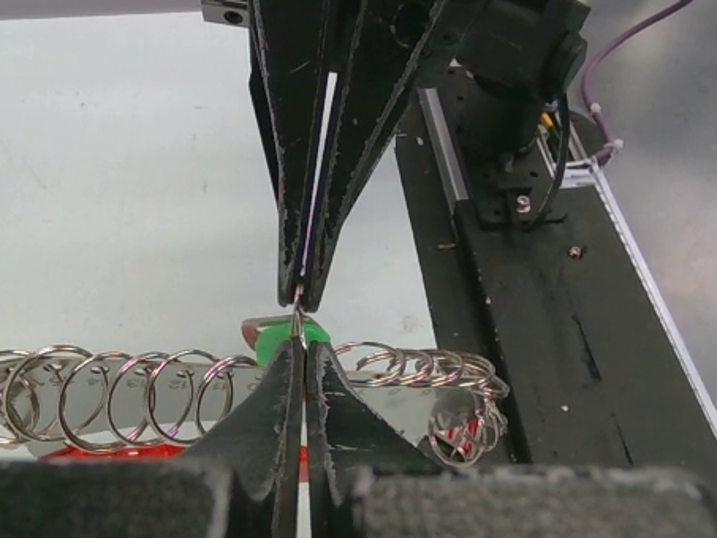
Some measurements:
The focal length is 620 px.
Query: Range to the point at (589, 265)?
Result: Approximately 473 mm.
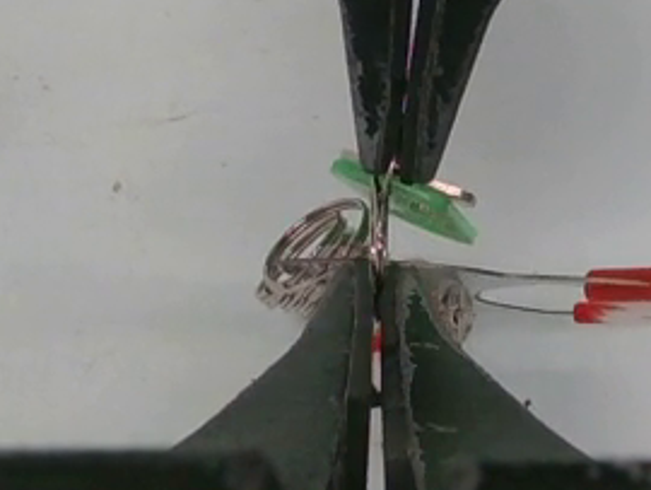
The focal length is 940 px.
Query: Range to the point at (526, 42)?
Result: Approximately 338 mm.
